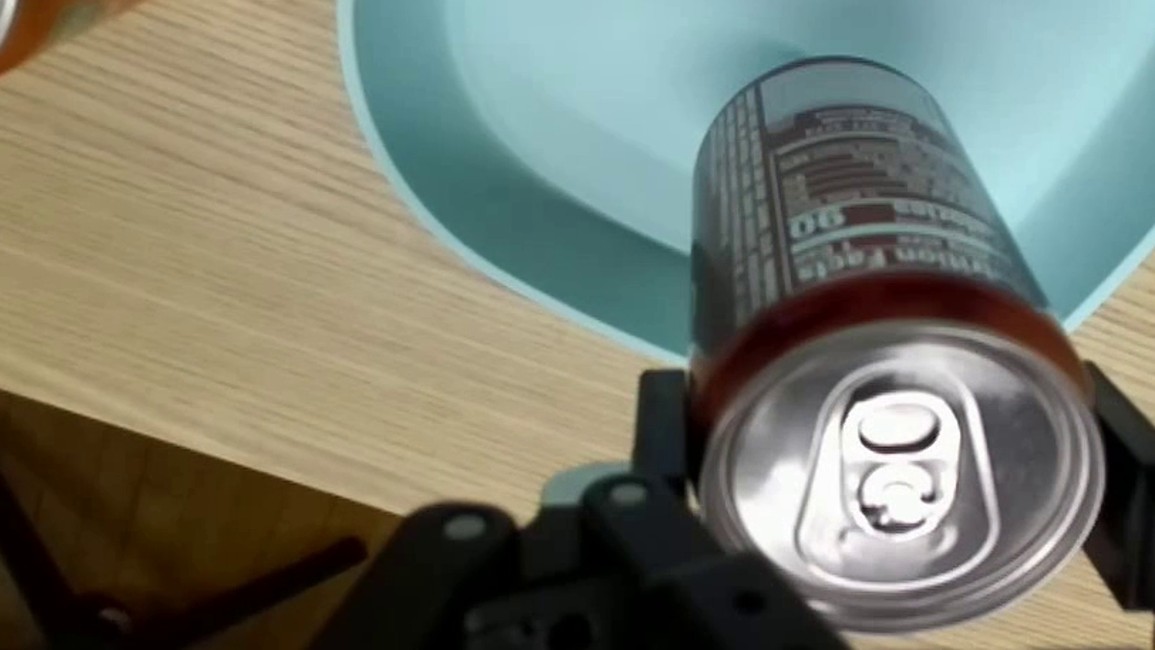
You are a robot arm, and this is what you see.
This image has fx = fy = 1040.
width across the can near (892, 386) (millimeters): 51
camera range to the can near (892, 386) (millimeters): 135
